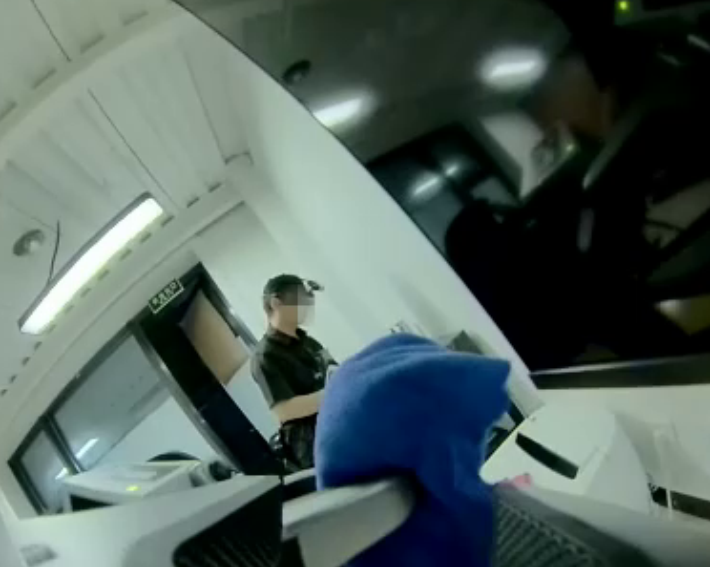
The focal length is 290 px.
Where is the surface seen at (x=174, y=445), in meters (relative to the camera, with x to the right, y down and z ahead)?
(-1.736, 1.416, 2.231)

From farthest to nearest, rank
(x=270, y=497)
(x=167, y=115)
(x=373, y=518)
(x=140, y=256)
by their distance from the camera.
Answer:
(x=140, y=256) → (x=167, y=115) → (x=373, y=518) → (x=270, y=497)

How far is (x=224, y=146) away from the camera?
2180mm

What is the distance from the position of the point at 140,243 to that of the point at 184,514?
2922mm

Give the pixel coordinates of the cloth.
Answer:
(417, 476)

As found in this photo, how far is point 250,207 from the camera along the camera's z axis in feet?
8.554

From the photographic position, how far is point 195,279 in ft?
8.844

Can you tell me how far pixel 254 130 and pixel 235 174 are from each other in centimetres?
62.7

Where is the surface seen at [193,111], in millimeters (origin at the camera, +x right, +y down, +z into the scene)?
(-1066, -1163, 1759)

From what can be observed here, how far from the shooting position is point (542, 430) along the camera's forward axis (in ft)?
2.274

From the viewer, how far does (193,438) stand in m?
2.272

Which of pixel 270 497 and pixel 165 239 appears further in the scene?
pixel 165 239

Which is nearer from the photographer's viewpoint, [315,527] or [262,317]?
[315,527]

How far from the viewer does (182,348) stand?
273.0 centimetres

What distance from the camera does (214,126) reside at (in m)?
1.972

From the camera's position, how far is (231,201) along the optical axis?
98.77 inches

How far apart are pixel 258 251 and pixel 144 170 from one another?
3.561 feet

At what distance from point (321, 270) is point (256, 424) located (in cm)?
173.0
